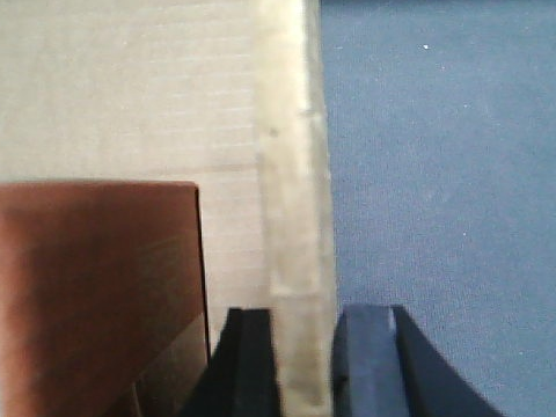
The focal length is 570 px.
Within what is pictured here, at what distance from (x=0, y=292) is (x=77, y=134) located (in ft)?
0.649

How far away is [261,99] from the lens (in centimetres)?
7.6

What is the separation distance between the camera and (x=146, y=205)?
154mm

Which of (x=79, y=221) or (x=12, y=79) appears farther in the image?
(x=12, y=79)

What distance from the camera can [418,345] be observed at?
93mm

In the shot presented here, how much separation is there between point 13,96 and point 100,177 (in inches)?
2.27

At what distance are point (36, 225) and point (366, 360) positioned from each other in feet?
0.198

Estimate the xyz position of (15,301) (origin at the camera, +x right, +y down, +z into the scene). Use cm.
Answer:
(-4.1, 1.5, 9.4)

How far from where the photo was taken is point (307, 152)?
75 millimetres

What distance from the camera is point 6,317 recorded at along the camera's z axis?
0.093 metres

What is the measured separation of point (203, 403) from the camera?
0.084 meters

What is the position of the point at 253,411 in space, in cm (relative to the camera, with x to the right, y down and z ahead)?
(-0.3, 2.8, 8.0)

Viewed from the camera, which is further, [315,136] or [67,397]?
[67,397]

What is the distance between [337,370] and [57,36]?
0.248 meters

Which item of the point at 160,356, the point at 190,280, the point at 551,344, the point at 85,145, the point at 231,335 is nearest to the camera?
the point at 231,335

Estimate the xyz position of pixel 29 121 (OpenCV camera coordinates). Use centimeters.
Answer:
(-11.7, -4.2, 27.9)

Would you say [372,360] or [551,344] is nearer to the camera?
[372,360]

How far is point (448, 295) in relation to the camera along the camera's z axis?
49.7 centimetres

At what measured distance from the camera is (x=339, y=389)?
0.276 feet

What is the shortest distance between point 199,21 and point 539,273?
376 mm

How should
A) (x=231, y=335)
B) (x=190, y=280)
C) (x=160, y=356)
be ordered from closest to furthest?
(x=231, y=335) → (x=160, y=356) → (x=190, y=280)

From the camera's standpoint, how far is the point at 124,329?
0.440 ft

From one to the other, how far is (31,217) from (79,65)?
0.651 ft
